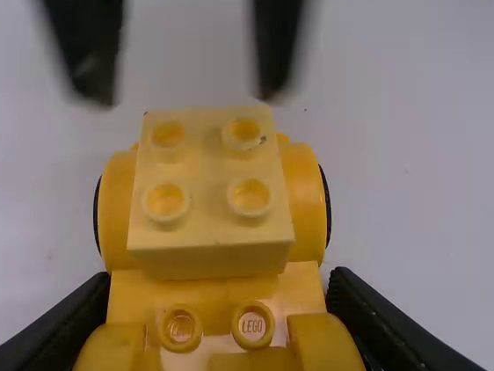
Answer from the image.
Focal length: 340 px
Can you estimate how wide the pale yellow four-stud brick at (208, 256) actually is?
Probably around 3.0 cm.

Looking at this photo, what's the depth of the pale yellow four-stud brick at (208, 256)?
I'd say 6.8 cm.

